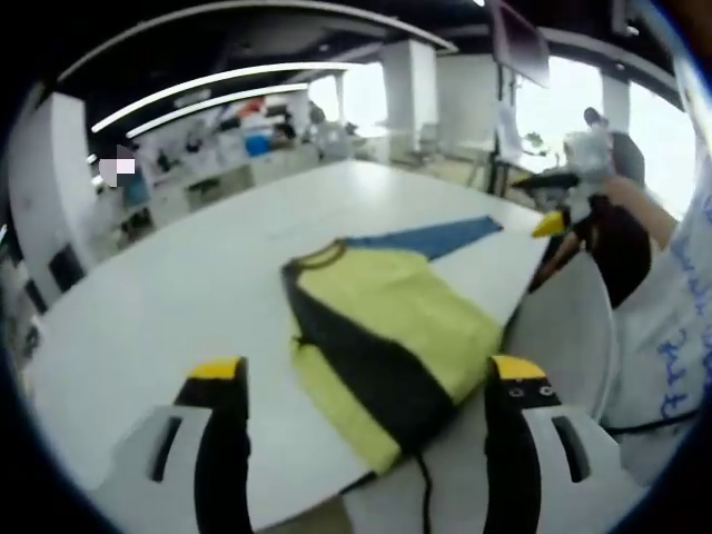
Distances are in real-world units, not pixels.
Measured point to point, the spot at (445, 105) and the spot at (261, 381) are 544.2 centimeters apart.
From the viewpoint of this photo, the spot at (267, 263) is 52.6 centimeters away.
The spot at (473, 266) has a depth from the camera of 46.9 centimeters.
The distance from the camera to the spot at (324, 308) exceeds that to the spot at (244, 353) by 7.2 centimeters.
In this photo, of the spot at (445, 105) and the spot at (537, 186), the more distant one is the spot at (445, 105).
